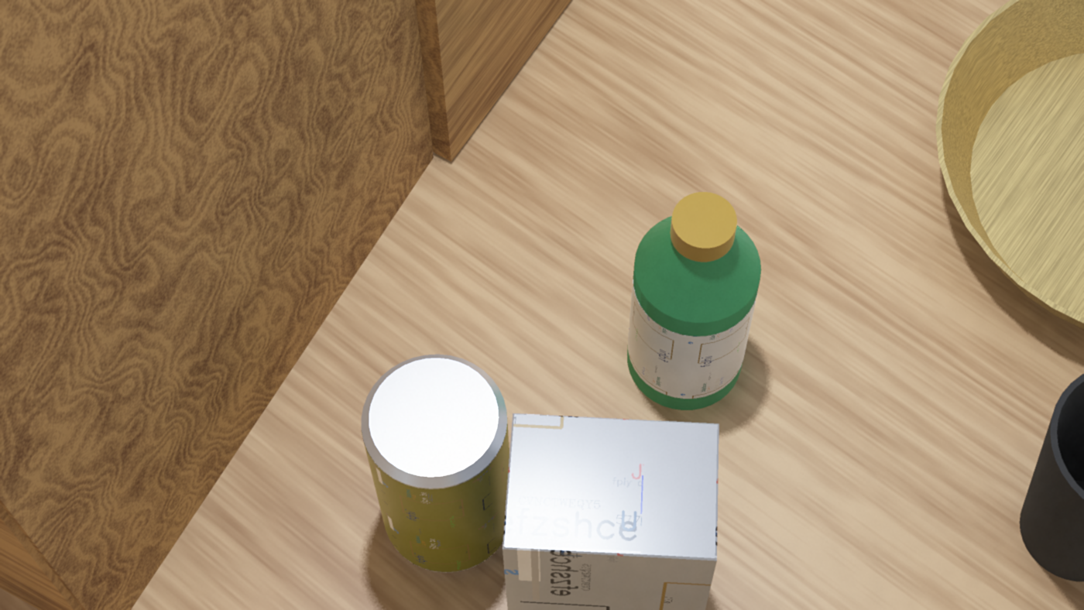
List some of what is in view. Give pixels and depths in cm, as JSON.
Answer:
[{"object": "box", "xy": [610, 514], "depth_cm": 72.1}, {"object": "can", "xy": [439, 460], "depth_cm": 77.9}]

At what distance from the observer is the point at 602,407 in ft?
3.03

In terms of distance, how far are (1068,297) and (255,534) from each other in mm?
449

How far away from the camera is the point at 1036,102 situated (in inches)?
39.60

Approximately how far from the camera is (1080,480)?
89.8cm

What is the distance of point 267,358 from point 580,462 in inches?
9.06

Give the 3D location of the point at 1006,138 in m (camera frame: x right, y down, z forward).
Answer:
(0.263, -0.094, 0.995)

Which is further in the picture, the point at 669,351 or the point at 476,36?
the point at 476,36

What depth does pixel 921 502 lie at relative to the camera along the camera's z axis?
0.90 m

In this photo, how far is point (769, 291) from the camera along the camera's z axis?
955 mm

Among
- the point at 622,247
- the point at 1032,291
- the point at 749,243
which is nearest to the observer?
the point at 749,243

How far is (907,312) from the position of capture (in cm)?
94.9

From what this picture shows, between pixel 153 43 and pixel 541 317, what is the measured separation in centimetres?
34.6

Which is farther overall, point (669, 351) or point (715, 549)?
point (669, 351)

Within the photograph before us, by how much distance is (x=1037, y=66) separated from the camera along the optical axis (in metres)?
1.02

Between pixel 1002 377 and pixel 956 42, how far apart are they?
8.52 inches

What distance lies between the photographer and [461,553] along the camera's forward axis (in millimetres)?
857

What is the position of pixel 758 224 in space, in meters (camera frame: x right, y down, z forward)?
(0.120, -0.044, 0.975)
